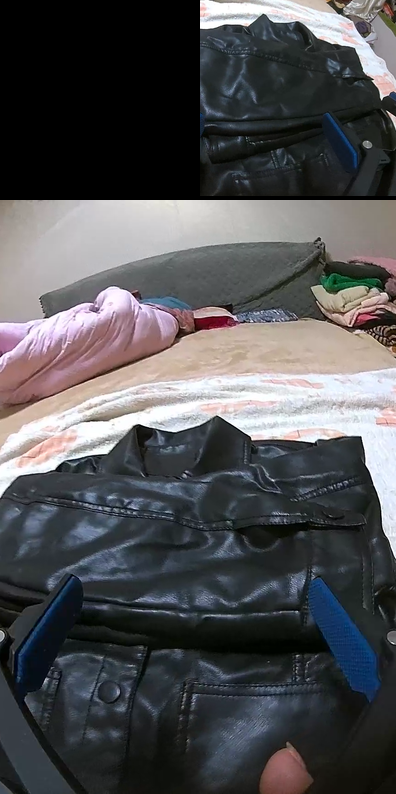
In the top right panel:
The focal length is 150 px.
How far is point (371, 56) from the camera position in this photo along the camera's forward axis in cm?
60.1

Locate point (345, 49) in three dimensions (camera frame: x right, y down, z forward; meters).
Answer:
(0.141, -0.129, 0.385)

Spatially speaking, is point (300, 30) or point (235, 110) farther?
point (300, 30)

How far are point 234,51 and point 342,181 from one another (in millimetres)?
255

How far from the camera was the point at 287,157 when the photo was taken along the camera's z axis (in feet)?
0.570

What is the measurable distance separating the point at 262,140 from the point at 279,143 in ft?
0.080

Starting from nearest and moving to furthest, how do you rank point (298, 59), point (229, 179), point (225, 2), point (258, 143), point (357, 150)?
point (357, 150) < point (229, 179) < point (258, 143) < point (298, 59) < point (225, 2)

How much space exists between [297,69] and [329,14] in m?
0.649

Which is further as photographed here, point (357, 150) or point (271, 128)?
point (271, 128)

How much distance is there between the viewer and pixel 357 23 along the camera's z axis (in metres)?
1.427

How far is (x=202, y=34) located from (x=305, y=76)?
0.182 m

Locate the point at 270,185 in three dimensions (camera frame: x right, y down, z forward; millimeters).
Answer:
(-24, 100, 141)

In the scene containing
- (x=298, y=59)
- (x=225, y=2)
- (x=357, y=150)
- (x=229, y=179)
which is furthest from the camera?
(x=225, y=2)

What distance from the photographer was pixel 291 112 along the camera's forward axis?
0.182 metres

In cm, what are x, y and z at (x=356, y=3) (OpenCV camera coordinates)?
(84.9, -114.2, 149.9)

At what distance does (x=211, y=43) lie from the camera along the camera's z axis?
0.555 ft

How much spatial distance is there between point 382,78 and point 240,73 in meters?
0.549

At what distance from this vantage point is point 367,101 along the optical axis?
0.294m

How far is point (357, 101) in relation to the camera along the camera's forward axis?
27.7cm

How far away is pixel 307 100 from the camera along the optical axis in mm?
209

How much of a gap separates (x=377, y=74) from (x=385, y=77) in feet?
0.217

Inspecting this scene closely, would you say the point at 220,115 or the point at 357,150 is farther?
the point at 220,115

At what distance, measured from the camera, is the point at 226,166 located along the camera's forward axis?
0.130 metres
